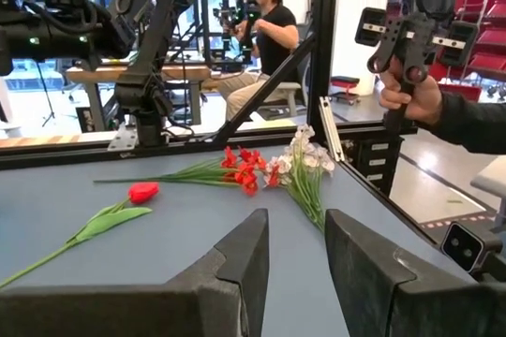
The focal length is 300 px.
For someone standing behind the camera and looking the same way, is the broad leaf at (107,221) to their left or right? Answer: Left.
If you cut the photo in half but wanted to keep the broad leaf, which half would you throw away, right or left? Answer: Right.
